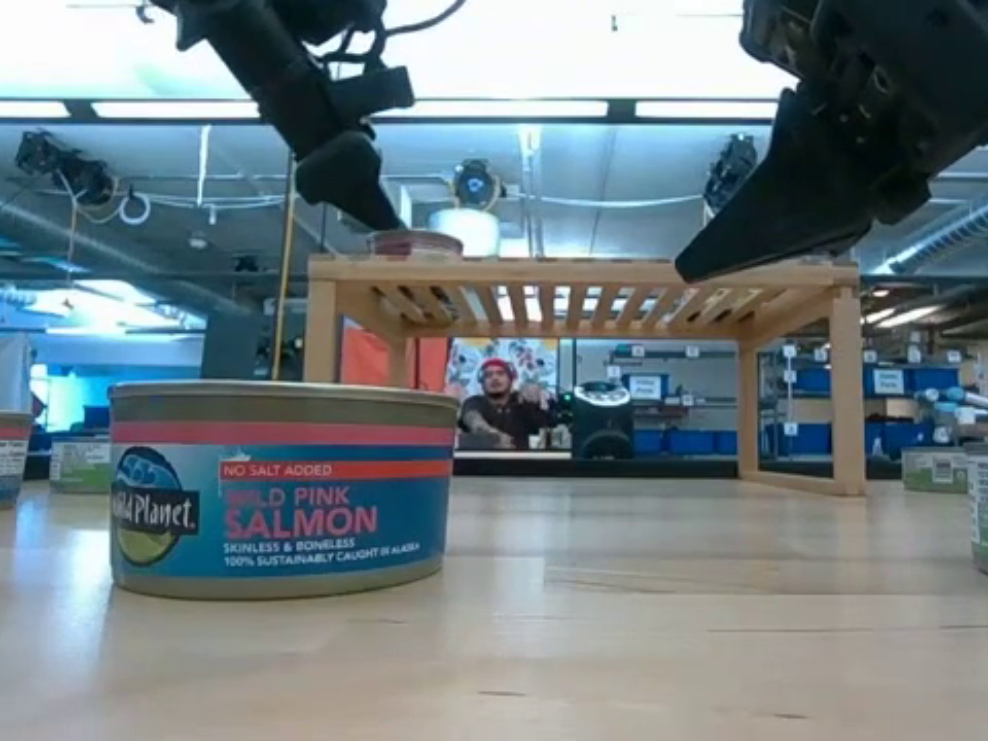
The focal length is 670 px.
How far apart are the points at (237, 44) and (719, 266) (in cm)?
40.0
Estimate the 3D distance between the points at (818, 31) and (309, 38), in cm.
44.8
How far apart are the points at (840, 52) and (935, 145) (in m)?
0.082
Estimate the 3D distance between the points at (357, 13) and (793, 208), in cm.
41.6
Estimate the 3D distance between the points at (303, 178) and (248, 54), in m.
0.108
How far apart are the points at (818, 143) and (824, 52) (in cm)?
5.8
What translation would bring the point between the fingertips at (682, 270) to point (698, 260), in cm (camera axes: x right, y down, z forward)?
0.5, -0.3, -0.9
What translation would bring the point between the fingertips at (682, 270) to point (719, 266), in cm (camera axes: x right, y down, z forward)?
1.3, 0.0, -1.2
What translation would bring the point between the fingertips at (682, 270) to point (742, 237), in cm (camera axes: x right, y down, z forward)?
2.1, -1.1, -1.7
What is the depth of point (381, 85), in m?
0.512
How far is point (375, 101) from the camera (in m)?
0.516
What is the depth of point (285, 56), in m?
0.489
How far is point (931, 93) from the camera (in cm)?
18.6
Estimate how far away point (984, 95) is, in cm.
18.3
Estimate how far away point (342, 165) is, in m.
0.464
